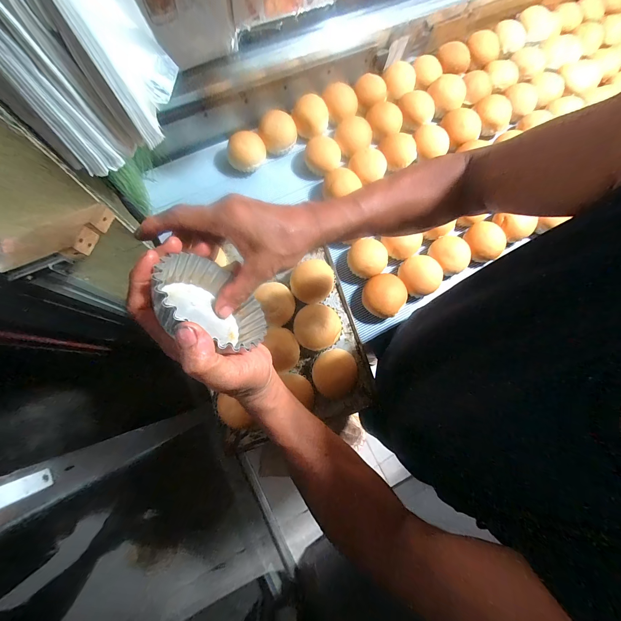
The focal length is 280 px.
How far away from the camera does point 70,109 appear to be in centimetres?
33.9

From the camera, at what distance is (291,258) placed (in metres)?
0.263

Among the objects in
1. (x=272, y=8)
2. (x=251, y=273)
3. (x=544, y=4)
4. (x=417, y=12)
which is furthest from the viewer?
(x=544, y=4)

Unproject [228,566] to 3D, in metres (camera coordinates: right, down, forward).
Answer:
(-0.326, 1.014, 1.090)

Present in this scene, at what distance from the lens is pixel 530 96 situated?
0.717 meters

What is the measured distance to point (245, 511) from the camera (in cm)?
118.6

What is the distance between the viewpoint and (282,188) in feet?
2.272

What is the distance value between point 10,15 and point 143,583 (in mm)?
1496

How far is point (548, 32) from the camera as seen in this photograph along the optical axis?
0.783 meters

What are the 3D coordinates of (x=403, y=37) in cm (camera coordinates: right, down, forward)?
(22.3, -65.1, 65.7)

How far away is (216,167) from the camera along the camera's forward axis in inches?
26.00

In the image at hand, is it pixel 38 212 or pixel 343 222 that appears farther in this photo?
pixel 38 212

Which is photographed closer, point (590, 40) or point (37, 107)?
point (37, 107)

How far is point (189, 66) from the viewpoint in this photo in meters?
0.530

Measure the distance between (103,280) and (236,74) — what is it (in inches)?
21.17

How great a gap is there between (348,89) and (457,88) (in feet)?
0.942

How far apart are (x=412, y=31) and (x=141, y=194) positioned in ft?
2.427

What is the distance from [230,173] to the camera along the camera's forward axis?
667mm

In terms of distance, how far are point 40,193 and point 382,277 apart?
58.4 cm

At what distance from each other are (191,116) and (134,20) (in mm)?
233

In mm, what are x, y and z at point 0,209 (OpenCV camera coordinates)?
(-433, -141, 385)

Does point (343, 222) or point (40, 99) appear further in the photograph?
point (40, 99)

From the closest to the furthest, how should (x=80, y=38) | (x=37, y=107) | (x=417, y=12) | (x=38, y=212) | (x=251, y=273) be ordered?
(x=251, y=273)
(x=80, y=38)
(x=37, y=107)
(x=38, y=212)
(x=417, y=12)
